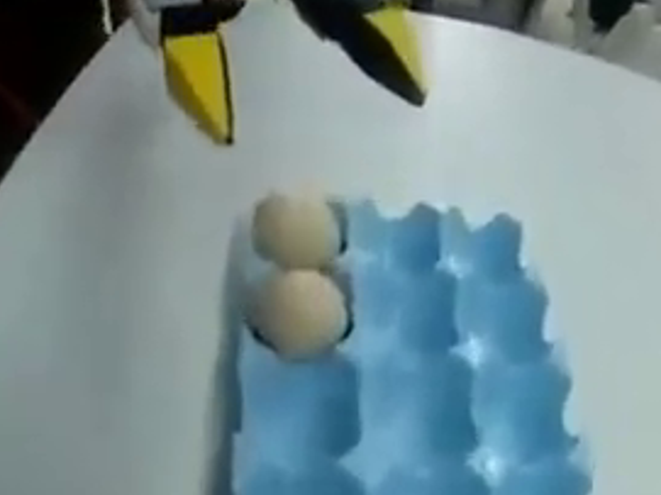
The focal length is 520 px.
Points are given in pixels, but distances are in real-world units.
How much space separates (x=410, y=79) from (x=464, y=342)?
0.113 metres

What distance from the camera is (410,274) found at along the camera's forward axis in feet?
0.796

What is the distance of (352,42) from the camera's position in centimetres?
22.0

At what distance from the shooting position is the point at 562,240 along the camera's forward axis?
313 millimetres

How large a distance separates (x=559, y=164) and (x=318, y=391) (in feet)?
0.927

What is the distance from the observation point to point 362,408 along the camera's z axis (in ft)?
0.607

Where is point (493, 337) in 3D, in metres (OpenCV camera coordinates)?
(0.077, 0.040, 0.229)

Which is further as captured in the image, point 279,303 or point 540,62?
point 540,62

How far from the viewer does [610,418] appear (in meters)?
0.228

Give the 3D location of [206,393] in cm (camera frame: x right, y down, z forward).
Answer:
(-5.7, 6.5, 22.0)

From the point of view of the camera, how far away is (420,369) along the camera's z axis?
207mm

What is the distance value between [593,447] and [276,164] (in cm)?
25.2

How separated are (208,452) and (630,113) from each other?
1.675 feet

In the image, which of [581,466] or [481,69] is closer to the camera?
[581,466]

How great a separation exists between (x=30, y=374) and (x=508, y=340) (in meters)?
0.235

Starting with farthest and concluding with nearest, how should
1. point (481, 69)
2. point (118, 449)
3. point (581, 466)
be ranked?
point (481, 69) > point (118, 449) > point (581, 466)

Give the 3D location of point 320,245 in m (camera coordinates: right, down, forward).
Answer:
(-0.004, -0.001, 0.236)

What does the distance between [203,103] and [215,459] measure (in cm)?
14.4

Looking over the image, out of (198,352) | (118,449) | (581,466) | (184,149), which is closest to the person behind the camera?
(581,466)

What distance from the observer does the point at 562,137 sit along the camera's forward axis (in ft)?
1.313

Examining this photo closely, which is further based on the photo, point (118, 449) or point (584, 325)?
point (584, 325)

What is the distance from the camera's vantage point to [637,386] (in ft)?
0.797

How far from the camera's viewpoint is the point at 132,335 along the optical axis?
0.239 m
